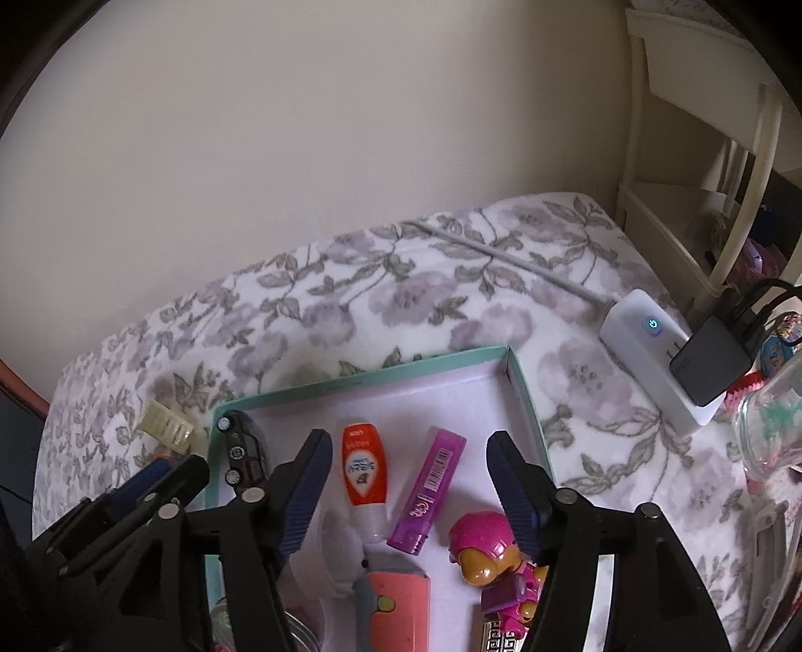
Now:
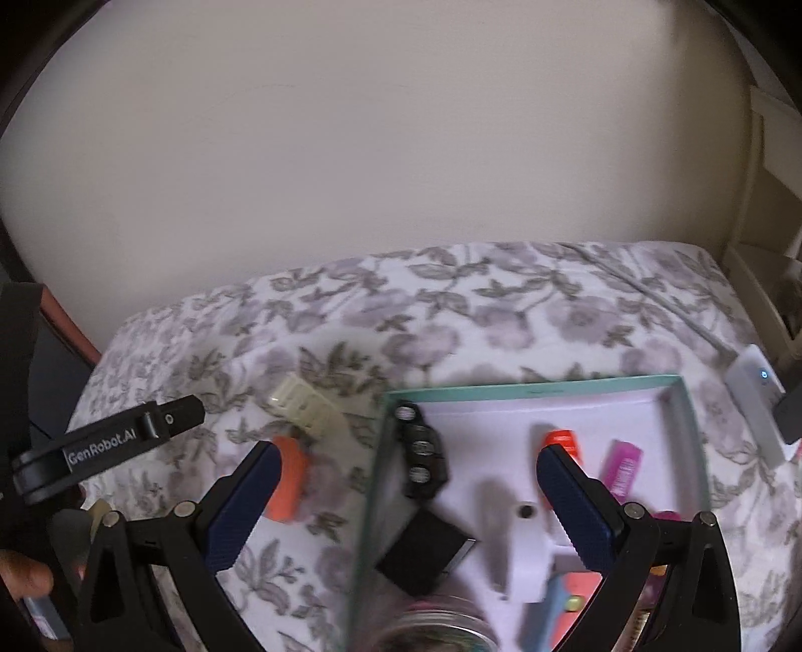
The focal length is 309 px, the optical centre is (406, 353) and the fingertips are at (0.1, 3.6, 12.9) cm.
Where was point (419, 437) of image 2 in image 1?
[235, 443]
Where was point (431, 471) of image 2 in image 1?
[242, 473]
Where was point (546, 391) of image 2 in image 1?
[345, 386]
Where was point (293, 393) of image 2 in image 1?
[156, 418]
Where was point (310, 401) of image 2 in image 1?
[169, 423]
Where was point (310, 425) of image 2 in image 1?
[174, 443]
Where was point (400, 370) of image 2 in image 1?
[241, 382]
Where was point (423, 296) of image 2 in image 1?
[265, 306]
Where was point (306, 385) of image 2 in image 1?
[165, 410]
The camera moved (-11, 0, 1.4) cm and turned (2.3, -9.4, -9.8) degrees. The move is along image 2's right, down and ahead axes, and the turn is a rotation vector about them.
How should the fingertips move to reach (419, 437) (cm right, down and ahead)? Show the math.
In image 1: (235, 443)
Lens distortion: too large to triangulate
Depth by eye ≈ 19.4 cm
Right of the camera = (x - centre x) · depth / focal length = (419 - 406) · 19.4 / 309 = 0.8 cm
Down from the camera = (y - centre y) · depth / focal length = (437 - 353) · 19.4 / 309 = 5.3 cm
From the fingertips = (right, down, depth) - fingertips = (0.8, 5.3, 19.4) - (0.1, 3.6, 12.9) = (0.7, 1.7, 6.5) cm
Between the fingers? no
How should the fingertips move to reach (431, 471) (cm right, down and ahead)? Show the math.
In image 1: (242, 473)
Lens distortion: too large to triangulate
Depth by eye ≈ 17.8 cm
Right of the camera ≈ 1.5 cm
Down from the camera ≈ 7.2 cm
From the fingertips = (right, down, depth) - fingertips = (1.5, 7.2, 17.8) - (0.1, 3.6, 12.9) = (1.4, 3.6, 4.9) cm
Between the fingers? no
